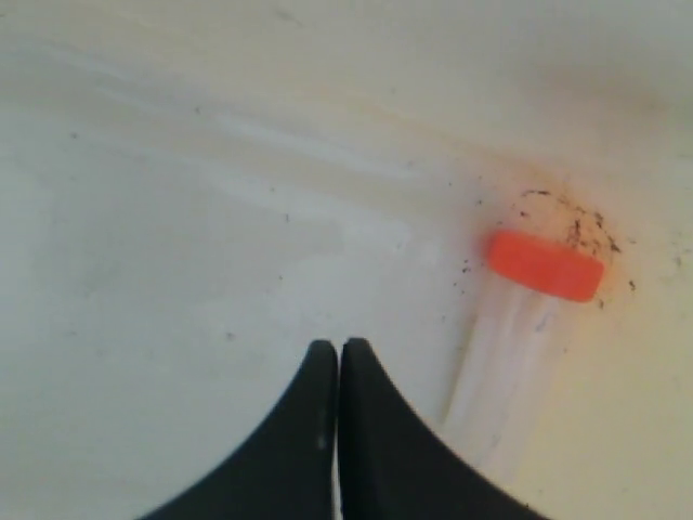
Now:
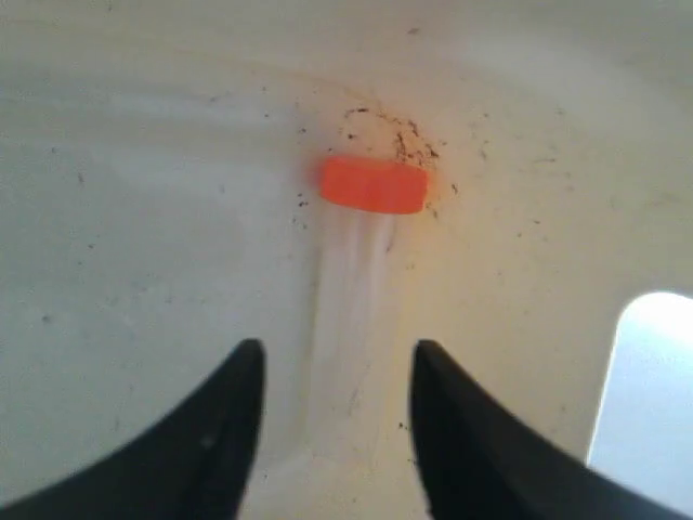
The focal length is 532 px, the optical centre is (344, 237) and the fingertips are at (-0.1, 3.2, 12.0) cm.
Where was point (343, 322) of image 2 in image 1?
[483, 391]
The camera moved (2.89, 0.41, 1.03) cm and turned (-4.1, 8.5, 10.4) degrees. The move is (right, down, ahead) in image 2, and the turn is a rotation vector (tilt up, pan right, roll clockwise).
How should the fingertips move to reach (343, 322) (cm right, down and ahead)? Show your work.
Match in image 1: (483, 391)
Lens distortion: small
Corrected for the turn = (483, 391) rotated by (4.1, -8.5, -10.4) degrees = (421, 328)
Parallax in x = 421 - 343 = 78 px
Pixels from centre = 421 - 344 = 77 px
Depth = (focal length · move right - pixels from centre · move ahead) / parallax = (532 · 2.89 - 77 · 1.03) / 78 = (1537.48 - 79.31) / 78 = 1458.17 / 78 = 18.7 cm
Right of the camera = (x - centre x) · depth / focal length = (343 - 344) · 18.7 / 532 = 0.0 cm
Down from the camera = (y - centre y) · depth / focal length = (322 - 237) · 18.7 / 532 = 3.0 cm
From the fingertips = (right, down, depth) - fingertips = (0.0, 3.0, 18.7) - (-0.1, 3.2, 12.0) = (0.1, -0.2, 6.7) cm
Would the fingertips close on that exact spot? no
